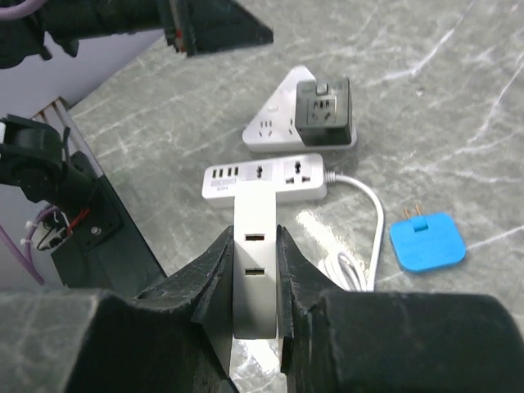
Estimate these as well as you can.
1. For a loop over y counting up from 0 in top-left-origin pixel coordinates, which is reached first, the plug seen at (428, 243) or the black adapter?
the black adapter
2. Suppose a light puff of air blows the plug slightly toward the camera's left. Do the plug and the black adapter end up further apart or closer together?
closer together
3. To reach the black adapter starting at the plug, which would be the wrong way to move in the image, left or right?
right
